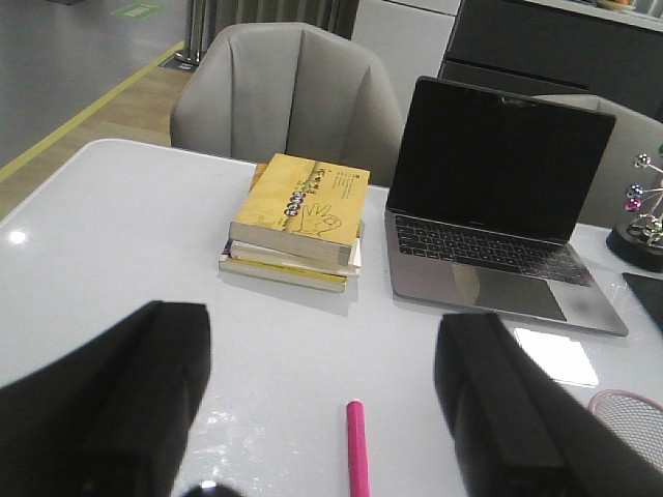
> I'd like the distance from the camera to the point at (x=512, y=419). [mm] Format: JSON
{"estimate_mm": 76}
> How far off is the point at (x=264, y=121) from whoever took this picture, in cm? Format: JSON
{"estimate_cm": 110.0}
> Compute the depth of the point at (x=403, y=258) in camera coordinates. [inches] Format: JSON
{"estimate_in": 27.1}
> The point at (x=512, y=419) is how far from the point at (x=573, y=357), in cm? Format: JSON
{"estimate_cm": 59.3}
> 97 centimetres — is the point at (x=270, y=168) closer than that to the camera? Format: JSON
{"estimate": true}
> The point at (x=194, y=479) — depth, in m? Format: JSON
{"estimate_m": 0.391}
